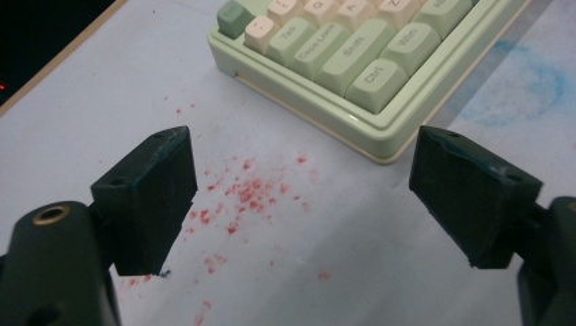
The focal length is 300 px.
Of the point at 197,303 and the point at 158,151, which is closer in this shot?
the point at 158,151

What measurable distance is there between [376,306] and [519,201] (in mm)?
65

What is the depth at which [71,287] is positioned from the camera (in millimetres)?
50

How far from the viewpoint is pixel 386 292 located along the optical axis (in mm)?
111

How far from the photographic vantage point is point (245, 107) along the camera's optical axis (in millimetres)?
188

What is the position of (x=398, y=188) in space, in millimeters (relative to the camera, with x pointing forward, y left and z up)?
(128, -48, -11)

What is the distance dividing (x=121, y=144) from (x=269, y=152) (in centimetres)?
12.6

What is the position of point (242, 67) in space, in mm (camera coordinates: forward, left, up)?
(175, 27, 57)

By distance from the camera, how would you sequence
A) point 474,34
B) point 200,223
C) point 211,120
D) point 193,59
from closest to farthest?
point 474,34 < point 200,223 < point 211,120 < point 193,59

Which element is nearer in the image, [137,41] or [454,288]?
[454,288]

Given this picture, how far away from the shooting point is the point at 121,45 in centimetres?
29.9

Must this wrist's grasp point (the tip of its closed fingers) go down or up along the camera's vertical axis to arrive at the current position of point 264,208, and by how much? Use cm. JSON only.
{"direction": "down", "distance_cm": 2.7}

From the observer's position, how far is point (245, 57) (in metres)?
0.17

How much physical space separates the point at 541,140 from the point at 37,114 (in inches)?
15.63

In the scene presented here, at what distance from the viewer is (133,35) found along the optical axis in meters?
0.30

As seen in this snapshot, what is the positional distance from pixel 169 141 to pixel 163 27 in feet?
0.80

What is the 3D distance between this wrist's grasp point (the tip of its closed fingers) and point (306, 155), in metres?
0.05

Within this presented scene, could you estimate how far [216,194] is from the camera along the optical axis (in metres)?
0.16

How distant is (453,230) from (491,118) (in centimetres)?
7.2

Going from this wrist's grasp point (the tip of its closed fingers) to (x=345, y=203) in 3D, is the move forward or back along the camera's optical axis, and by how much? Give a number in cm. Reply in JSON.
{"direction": "forward", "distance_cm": 2.6}

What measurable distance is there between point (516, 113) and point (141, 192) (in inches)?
5.72

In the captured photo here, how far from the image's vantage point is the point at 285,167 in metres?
0.15

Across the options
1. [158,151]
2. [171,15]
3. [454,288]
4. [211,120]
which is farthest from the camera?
[171,15]

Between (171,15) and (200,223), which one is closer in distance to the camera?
(200,223)

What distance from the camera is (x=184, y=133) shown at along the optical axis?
98 mm

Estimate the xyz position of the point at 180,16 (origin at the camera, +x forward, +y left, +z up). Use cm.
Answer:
(28.1, 10.4, 14.0)

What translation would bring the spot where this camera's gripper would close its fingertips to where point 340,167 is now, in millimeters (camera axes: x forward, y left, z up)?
(35, -20, -7)
